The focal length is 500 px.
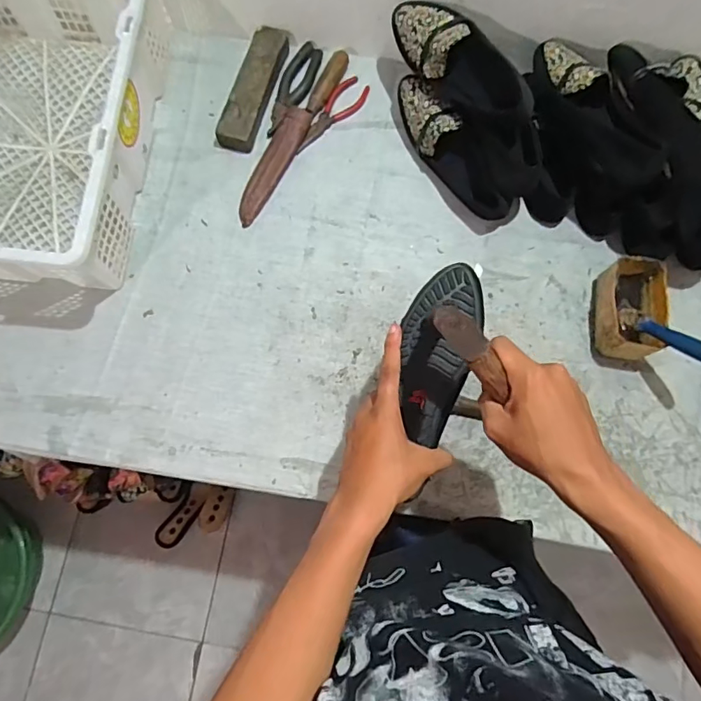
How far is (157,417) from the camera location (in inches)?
26.28

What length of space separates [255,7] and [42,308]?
0.569m

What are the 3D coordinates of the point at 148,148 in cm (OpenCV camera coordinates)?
(-31.0, -31.0, 77.6)

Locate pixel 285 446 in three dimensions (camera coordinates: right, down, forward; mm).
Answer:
(-85, 126, 664)

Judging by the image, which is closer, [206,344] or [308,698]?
[308,698]

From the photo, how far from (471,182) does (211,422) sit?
1.636 feet

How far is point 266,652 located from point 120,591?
48.52 inches

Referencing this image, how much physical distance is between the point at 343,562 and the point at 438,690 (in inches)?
4.62

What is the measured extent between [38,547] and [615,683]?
1497 mm

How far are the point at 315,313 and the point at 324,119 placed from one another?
1.046 feet

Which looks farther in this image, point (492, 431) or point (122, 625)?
point (122, 625)

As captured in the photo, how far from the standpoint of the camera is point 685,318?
28.29 inches

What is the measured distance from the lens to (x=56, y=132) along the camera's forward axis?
77.9cm

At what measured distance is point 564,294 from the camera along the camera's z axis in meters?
0.729

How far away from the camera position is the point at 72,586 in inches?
54.08

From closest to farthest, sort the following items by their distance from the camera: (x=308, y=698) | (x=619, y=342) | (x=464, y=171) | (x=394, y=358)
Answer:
(x=308, y=698) → (x=394, y=358) → (x=619, y=342) → (x=464, y=171)

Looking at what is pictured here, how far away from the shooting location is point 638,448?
0.669 meters

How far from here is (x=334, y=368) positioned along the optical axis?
693 mm

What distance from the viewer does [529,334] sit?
0.711 metres

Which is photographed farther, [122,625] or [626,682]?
[122,625]

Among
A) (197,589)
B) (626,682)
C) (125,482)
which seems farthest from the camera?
(197,589)

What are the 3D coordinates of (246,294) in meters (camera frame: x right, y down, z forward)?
(-0.148, -0.080, 0.719)

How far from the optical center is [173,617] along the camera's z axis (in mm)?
1347
